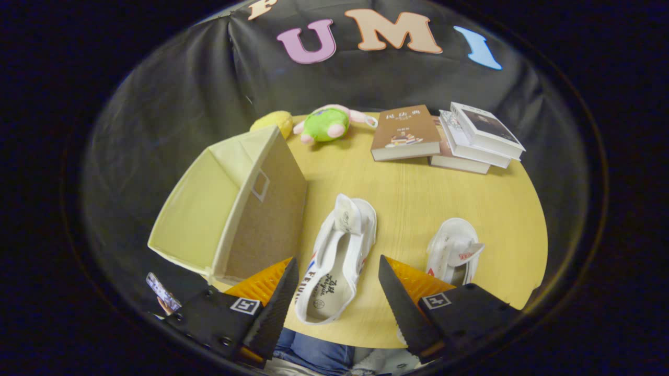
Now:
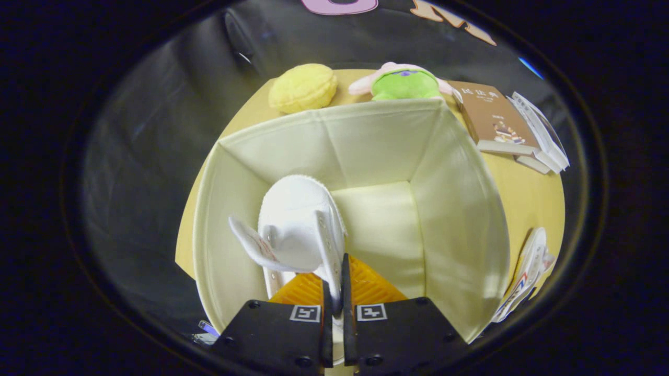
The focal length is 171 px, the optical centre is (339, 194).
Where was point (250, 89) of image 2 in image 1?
[247, 127]
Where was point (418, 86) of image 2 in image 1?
[324, 121]
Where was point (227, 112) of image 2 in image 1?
hidden
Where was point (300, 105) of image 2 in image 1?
hidden
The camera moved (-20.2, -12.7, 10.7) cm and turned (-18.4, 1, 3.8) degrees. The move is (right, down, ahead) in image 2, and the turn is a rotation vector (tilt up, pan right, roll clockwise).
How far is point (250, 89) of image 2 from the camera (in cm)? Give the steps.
Match in image 1: (247, 127)
Lens distortion: too large to triangulate
Estimated depth: about 56.1 cm
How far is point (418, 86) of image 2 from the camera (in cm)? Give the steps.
Match in image 1: (324, 121)
Lens distortion: too large to triangulate
Estimated depth: about 21.9 cm
